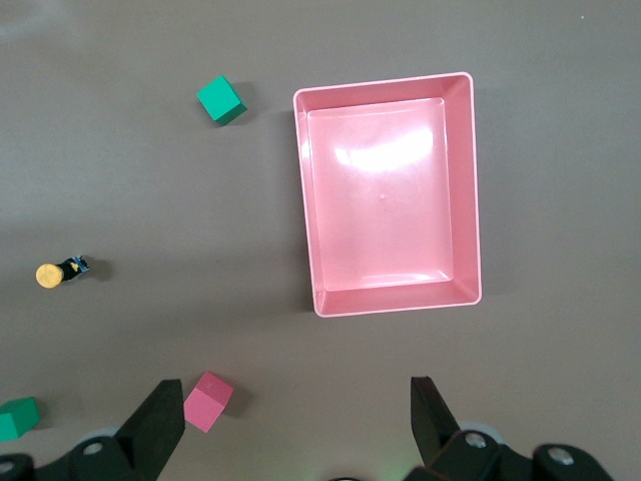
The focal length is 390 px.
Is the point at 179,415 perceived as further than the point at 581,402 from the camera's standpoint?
No

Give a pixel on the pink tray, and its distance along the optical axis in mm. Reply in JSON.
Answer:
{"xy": [388, 300], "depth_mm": 604}

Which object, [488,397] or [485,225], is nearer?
[485,225]

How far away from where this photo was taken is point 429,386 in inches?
5.45

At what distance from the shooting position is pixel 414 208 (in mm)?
634

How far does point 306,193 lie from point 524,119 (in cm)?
36.5

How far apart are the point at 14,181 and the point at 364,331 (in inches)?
25.59

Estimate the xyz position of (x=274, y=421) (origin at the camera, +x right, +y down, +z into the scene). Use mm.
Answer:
(-88, 326, 702)

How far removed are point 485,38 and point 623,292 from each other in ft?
1.558

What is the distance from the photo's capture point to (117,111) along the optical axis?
631 millimetres

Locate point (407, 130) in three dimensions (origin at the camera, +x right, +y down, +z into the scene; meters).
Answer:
(0.134, -0.177, 0.616)

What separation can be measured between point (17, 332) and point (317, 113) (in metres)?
0.661

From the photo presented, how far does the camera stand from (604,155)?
2.010 ft

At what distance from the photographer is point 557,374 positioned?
669 mm

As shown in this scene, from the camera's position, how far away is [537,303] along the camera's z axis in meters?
0.652

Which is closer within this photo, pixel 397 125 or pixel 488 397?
pixel 397 125

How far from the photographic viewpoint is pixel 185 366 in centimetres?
69.3

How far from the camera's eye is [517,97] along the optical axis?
1.985ft
